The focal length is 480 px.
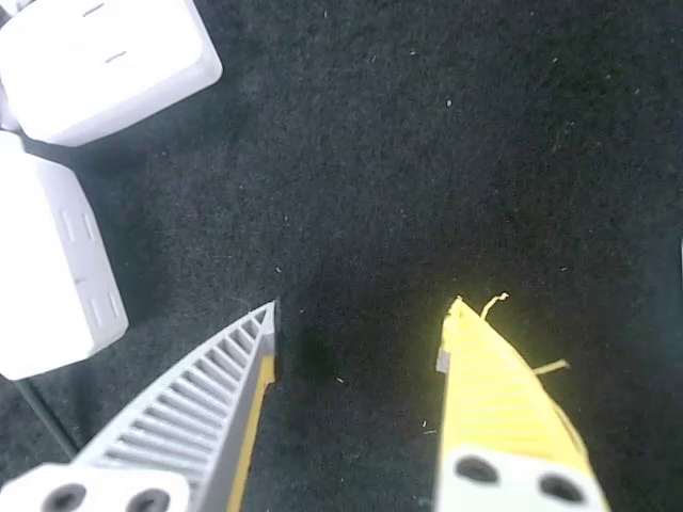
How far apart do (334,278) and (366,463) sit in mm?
54

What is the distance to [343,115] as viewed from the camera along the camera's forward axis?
140mm

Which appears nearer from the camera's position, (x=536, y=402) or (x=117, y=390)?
(x=536, y=402)

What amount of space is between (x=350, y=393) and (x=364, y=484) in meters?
0.027

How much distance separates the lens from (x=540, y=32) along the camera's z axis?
0.467 ft

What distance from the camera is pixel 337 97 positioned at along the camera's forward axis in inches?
5.50

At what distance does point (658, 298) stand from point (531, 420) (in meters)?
0.088

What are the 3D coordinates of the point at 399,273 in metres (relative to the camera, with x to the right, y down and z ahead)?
(0.020, 0.007, 0.140)

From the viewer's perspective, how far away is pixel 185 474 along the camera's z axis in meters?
0.075

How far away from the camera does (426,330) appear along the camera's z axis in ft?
0.462

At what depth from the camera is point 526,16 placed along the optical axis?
142mm

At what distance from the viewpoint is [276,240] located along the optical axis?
0.456 ft

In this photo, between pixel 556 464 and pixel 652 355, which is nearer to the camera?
pixel 556 464

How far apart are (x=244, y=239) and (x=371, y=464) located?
0.244 feet

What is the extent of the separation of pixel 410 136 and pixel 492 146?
0.024m

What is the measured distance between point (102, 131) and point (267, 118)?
0.044 meters

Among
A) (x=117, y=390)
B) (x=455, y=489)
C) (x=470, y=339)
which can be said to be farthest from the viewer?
(x=117, y=390)

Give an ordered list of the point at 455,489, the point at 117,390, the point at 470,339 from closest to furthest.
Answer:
the point at 455,489, the point at 470,339, the point at 117,390

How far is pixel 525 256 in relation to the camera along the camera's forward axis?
142mm

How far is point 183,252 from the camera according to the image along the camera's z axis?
0.454 ft

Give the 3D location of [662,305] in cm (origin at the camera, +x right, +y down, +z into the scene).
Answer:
(9.9, 1.7, 14.4)

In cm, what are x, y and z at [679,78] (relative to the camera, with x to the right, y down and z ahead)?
(10.4, -5.1, 14.4)

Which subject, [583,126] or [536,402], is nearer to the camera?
[536,402]
